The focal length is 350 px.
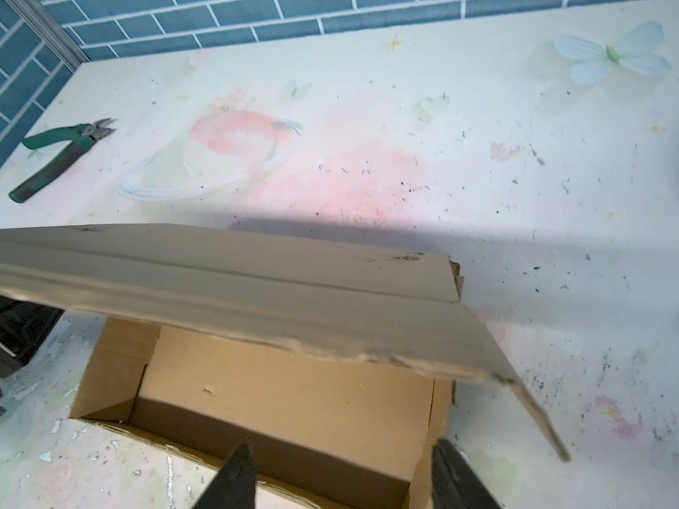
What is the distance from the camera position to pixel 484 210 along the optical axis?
1.091 ft

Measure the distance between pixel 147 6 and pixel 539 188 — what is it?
0.699 m

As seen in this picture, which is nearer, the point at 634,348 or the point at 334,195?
the point at 634,348

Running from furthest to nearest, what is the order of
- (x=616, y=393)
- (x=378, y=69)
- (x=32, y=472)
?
1. (x=378, y=69)
2. (x=32, y=472)
3. (x=616, y=393)

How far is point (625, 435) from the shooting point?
230mm

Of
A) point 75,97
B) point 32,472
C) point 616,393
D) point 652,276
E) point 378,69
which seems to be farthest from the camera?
point 75,97

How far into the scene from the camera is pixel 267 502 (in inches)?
10.29

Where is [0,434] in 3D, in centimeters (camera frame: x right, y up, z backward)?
(-35.0, -17.3, -35.1)

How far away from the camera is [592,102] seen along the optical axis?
1.180 feet

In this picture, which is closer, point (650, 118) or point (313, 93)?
point (650, 118)

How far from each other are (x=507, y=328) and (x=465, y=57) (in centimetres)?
32.8

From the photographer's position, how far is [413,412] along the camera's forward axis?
26.4 centimetres

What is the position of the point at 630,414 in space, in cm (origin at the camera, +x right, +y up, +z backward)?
(19.7, -10.1, -23.4)

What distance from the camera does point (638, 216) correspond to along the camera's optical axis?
0.965 ft

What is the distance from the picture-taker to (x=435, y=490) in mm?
85

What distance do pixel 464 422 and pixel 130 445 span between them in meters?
0.292

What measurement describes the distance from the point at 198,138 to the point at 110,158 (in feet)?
0.513

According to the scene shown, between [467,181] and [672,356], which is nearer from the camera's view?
[672,356]

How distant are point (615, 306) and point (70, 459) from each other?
1.601 feet

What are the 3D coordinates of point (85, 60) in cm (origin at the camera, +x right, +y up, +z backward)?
(-55.3, 39.4, -75.9)

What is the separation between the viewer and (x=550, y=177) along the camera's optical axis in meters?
0.332

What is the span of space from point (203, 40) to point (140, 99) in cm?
16.2

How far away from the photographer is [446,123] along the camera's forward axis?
0.395 metres
